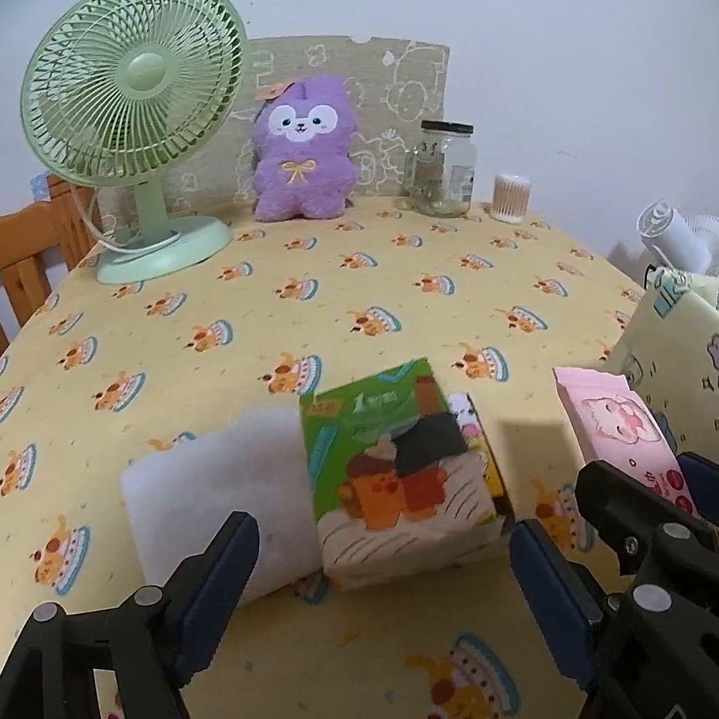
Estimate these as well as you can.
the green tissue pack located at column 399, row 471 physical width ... 5.1 centimetres
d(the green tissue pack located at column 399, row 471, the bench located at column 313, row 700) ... 8.5 centimetres
